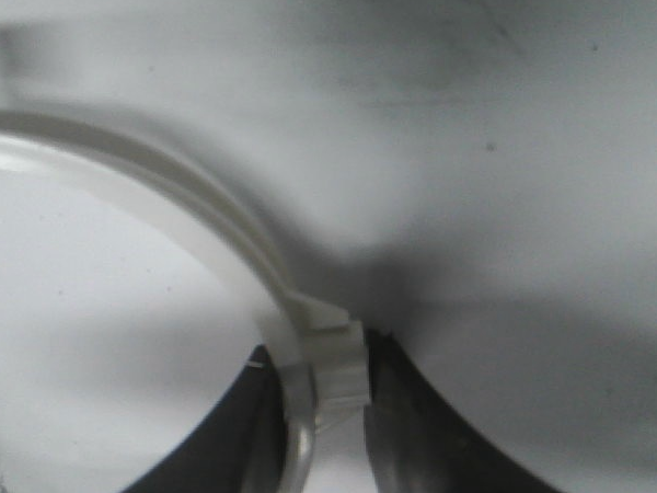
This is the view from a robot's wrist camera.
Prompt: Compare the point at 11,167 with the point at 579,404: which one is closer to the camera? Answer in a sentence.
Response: I'd say the point at 11,167.

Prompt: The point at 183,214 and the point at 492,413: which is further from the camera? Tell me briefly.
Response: Looks like the point at 492,413.

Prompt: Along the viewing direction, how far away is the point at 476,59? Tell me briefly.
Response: Roughly 101 mm.

